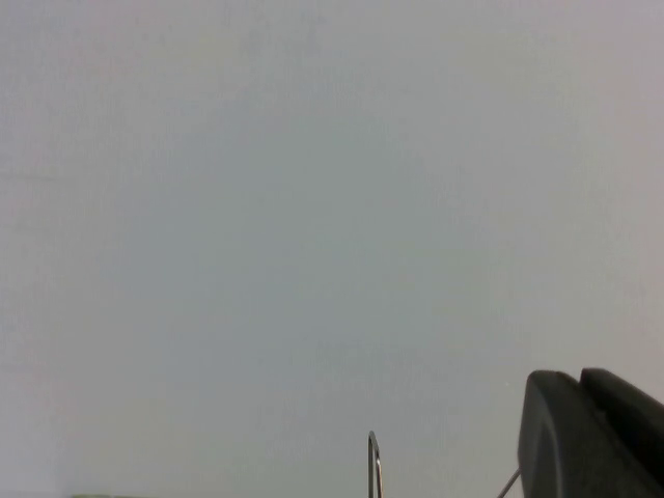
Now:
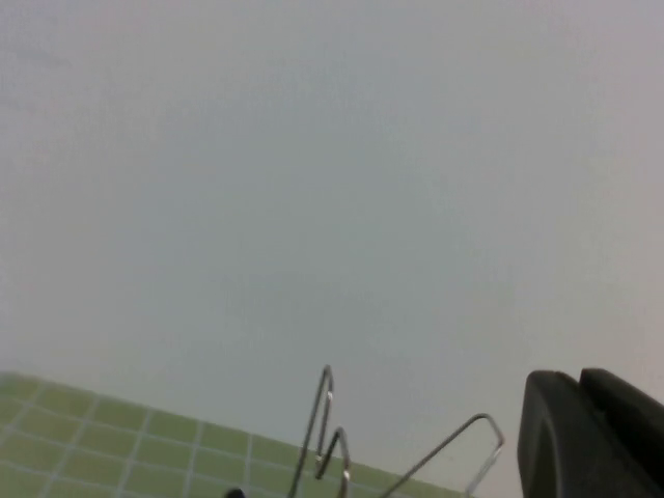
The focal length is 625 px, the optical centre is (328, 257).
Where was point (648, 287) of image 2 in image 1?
out of view
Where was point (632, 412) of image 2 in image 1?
on the gripper
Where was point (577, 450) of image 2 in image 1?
on the gripper
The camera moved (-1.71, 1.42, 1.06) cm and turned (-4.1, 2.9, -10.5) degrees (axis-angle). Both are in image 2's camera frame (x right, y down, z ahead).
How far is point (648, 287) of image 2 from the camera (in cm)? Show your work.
In image 1: out of view, so can't triangulate
Estimated depth: about 60.6 cm
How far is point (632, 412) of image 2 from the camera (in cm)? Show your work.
In image 1: it moves with the camera, so can't triangulate
Estimated depth: about 9.3 cm
